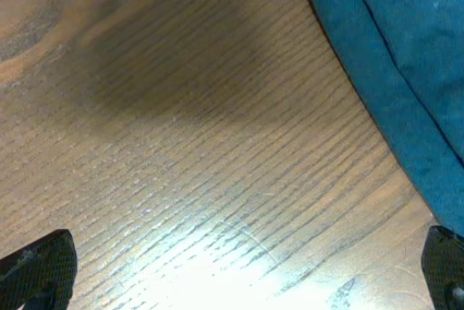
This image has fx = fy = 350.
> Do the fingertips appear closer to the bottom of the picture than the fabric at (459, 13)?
yes
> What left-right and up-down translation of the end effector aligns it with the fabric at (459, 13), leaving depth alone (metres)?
right by 0.11 m, then up by 0.05 m
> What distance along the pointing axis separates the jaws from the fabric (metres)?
around 0.12 m
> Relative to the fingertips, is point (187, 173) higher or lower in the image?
higher
